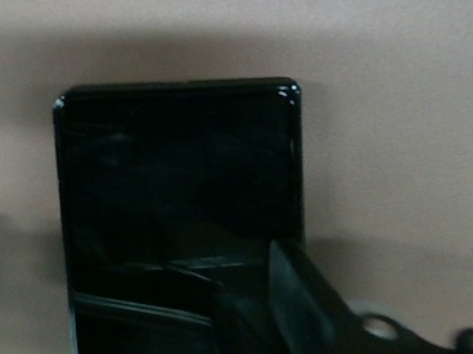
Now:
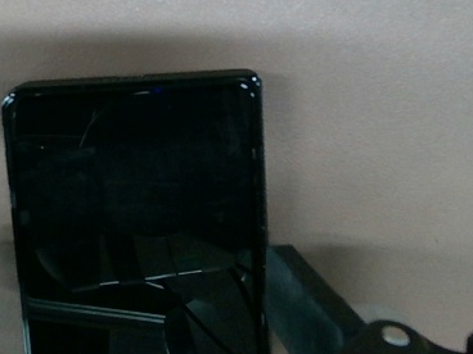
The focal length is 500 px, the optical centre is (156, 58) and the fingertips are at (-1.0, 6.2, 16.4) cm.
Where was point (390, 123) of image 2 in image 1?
[427, 133]
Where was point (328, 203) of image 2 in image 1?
[363, 208]
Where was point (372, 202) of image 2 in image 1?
[407, 208]
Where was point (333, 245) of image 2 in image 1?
[366, 249]
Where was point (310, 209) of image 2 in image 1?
[346, 214]
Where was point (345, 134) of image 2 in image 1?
[382, 142]
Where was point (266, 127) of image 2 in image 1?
[305, 134]
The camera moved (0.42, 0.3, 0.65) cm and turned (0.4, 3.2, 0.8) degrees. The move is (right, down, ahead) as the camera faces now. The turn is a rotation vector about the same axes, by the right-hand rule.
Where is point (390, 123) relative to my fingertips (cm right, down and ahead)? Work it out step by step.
In image 1: (427, 133)
Lens distortion: small
With the camera's turn undone = (427, 133) rotated by (-0.4, -3.2, -0.8) degrees = (393, 131)
Disparity in y = 131 − 123 = 8 px, too small to triangulate
Depth ≈ 14.5 cm
Right of the camera = (x − centre x) × depth / focal length = (390 − 156) × 14.5 / 500 = 6.8 cm
Down from the camera = (y − centre y) × depth / focal length = (123 − 58) × 14.5 / 500 = 1.9 cm
From the fingertips = (right, down, depth) − fingertips = (6.8, 1.9, 14.5) − (-1.0, 6.2, 16.4) = (7.8, -4.3, -1.9) cm
If I closed now, would that point be between the fingertips? no
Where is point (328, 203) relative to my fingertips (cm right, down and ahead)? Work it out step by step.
In image 1: (363, 208)
Lens distortion: small
With the camera's turn undone = (363, 208) rotated by (-0.4, -3.2, -0.8) degrees = (333, 206)
Disparity in x = 333 − 328 = 5 px, too small to triangulate
Depth ≈ 14.8 cm
Right of the camera = (x − centre x) × depth / focal length = (328 − 156) × 14.8 / 500 = 5.1 cm
Down from the camera = (y − centre y) × depth / focal length = (203 − 58) × 14.8 / 500 = 4.3 cm
From the fingertips = (right, down, depth) − fingertips = (5.1, 4.3, 14.8) − (-1.0, 6.2, 16.4) = (6.1, -1.9, -1.6) cm
If I closed now, would that point be between the fingertips? no
